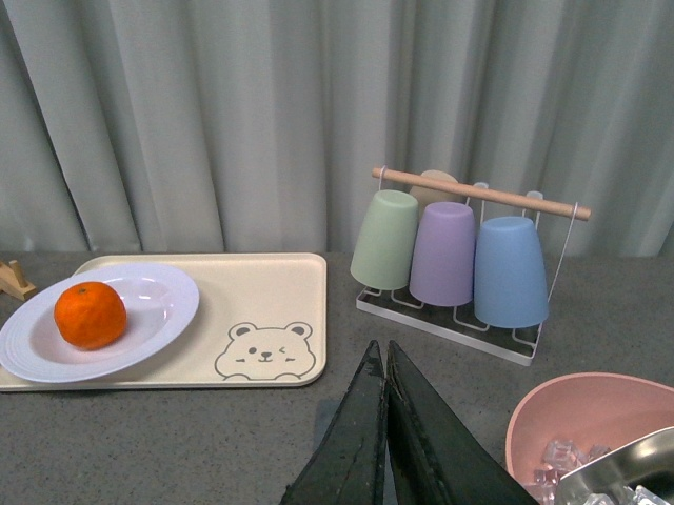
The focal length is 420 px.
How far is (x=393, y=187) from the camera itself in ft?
1.776

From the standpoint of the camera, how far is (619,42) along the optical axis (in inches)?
22.17

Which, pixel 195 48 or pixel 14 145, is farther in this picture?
pixel 14 145

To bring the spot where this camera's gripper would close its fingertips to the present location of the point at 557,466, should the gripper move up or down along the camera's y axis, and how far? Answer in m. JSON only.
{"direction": "down", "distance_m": 0.144}

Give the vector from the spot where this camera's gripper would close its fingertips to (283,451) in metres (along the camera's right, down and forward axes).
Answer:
(-0.058, 0.159, 0.290)

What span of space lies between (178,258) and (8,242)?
0.302m

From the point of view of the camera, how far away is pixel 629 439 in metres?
0.347

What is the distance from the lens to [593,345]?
513 mm

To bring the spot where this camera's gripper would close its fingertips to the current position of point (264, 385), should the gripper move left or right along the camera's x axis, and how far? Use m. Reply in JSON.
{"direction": "left", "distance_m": 0.086}

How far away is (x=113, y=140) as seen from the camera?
2.060 feet

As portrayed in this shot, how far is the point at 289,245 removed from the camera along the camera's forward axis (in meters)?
0.707

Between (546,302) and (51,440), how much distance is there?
1.711 ft

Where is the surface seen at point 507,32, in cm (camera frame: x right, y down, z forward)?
(23.6, -31.4, 57.7)

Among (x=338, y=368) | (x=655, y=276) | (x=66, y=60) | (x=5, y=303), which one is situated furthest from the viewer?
(x=655, y=276)

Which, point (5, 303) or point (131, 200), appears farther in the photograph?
point (131, 200)

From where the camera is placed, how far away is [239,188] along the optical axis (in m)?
0.658

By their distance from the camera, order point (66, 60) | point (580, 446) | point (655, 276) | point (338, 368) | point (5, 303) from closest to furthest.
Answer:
1. point (580, 446)
2. point (338, 368)
3. point (66, 60)
4. point (5, 303)
5. point (655, 276)

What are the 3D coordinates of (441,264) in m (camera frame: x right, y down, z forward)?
(0.117, 0.008, 0.472)

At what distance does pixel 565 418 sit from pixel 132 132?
0.645m

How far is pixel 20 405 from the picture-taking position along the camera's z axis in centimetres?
43.7

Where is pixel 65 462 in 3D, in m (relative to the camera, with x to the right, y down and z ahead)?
(-0.250, 0.189, 0.382)

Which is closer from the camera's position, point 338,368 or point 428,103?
point 338,368

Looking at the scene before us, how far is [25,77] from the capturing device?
574 millimetres

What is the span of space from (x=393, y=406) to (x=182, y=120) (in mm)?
599

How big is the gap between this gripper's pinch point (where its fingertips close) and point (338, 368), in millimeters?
396

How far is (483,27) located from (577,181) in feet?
0.930

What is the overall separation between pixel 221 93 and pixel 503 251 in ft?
1.411
